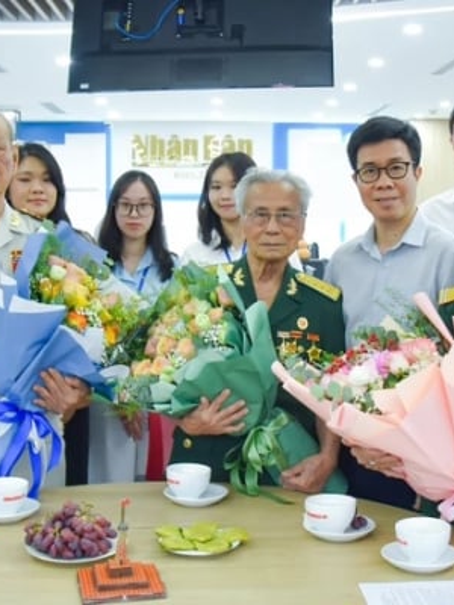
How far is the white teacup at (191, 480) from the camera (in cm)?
205.1
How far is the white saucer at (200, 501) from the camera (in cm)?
206.9
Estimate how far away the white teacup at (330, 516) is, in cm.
180.5
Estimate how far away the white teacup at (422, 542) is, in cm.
165.6
